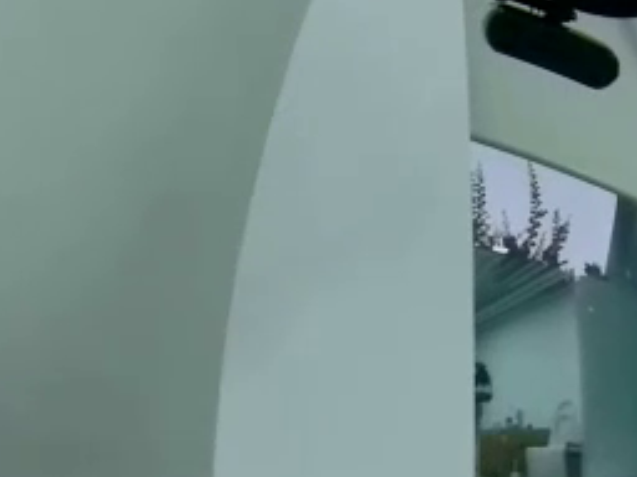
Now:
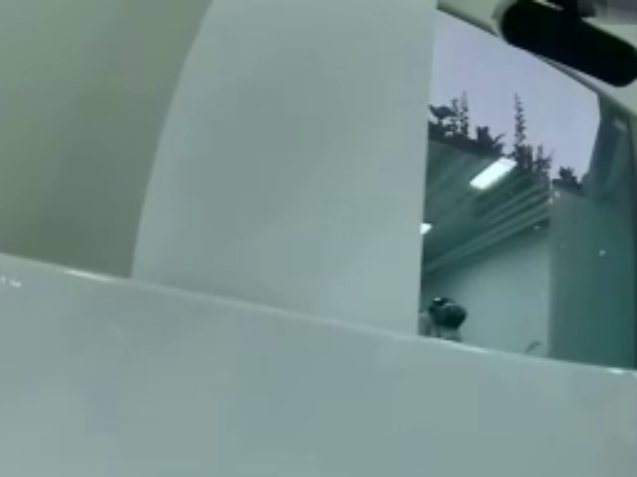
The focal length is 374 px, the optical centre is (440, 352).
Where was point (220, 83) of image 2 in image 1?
[273, 294]
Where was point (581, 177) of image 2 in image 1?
[604, 270]
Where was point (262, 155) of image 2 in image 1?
[322, 369]
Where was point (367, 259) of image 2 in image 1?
[424, 457]
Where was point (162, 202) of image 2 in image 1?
[235, 425]
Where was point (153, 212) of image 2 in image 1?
[227, 435]
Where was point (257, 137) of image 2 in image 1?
[315, 352]
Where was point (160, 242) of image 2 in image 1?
[237, 463]
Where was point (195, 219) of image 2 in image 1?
[267, 440]
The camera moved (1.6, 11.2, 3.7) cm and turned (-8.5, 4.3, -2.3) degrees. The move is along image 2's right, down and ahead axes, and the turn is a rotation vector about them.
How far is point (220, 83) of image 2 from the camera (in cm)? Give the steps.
Match in image 1: (273, 294)
Lens distortion: too large to triangulate
Estimated depth ≈ 22.3 cm
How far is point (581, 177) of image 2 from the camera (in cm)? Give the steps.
Match in image 1: (604, 270)
Lens distortion: too large to triangulate
Estimated depth ≈ 91.1 cm
